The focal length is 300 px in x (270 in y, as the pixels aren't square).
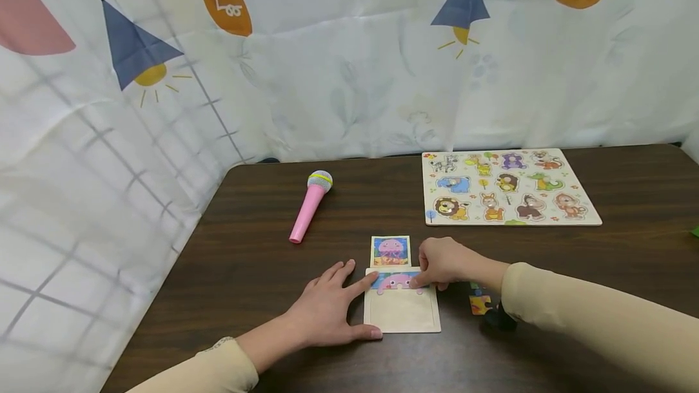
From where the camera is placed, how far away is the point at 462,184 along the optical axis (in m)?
0.596

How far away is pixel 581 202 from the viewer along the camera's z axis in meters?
0.518

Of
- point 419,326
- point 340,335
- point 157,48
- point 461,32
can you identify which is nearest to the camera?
point 340,335

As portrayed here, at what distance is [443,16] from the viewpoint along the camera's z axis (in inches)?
18.59

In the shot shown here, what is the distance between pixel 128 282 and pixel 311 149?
0.426 meters

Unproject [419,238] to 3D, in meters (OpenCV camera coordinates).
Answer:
(0.124, 0.084, 0.524)

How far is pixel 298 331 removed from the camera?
34.9 cm

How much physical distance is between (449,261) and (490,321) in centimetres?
9.9

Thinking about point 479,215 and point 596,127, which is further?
point 596,127

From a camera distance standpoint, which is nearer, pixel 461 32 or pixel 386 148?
pixel 461 32

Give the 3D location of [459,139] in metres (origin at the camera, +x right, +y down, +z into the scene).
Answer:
(0.249, -0.144, 0.657)

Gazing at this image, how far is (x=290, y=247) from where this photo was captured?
21.91 inches

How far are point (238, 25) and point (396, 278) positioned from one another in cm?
52.8

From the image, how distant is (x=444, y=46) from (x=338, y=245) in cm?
43.2

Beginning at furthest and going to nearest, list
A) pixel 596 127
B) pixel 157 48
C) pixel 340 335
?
pixel 596 127 > pixel 157 48 > pixel 340 335

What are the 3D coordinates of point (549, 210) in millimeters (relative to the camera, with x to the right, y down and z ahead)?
(363, 29, 517)

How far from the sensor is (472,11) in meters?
0.442

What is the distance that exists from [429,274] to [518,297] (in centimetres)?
13.1

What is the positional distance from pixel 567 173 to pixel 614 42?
0.263 m

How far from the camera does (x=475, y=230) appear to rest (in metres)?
0.515

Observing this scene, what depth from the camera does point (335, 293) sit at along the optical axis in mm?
414

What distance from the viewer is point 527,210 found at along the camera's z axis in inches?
20.71

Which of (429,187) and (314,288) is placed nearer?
(314,288)
